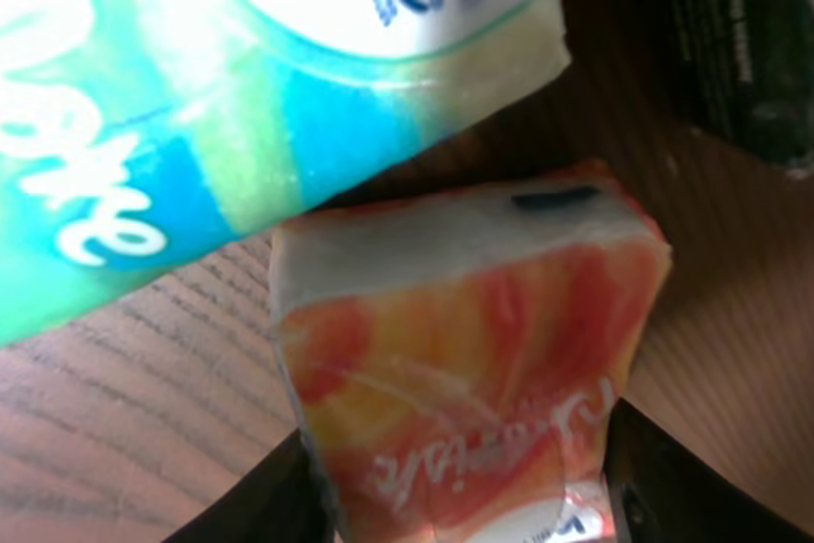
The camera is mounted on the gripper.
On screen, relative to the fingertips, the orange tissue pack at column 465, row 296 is higher.
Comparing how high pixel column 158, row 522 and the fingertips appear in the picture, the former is lower.
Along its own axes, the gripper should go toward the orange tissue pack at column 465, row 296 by 0.1 centimeters right and 4.2 centimeters up.
